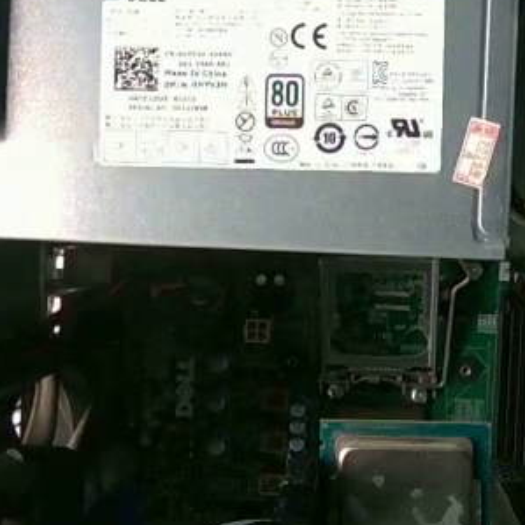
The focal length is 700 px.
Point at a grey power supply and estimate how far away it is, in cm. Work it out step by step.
Pixel: (237, 57)
Opposite edges: (7, 59), (513, 80)
Span in pixels = sqrt((513 - 7)^2 + (80 - 59)^2) = 506 px
Physical span: about 11.5 cm
Depth = focal length * physical span / span in pixels = 700 * 11.5 / 506 = 15.9 cm
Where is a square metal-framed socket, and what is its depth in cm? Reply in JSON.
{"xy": [380, 316], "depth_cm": 29.7}
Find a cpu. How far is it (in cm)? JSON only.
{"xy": [402, 508], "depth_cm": 15.2}
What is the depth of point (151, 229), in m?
0.16
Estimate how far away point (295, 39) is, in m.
0.16
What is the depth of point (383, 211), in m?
0.16
